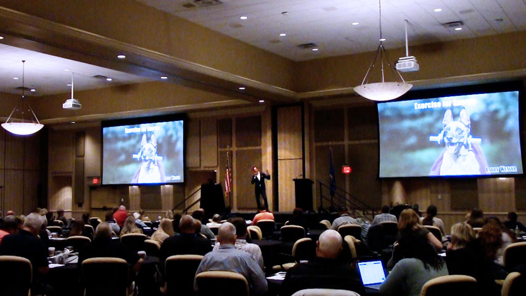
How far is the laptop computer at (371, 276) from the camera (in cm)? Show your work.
Edge pixels: (359, 273), (387, 273)
True span: about 23.9 cm
Span in pixels = 387 - 359 = 28 px
Focal length: about 580 px
Depth = focal length * true span / span in pixels = 580 * 23.9 / 28 = 495.1 cm
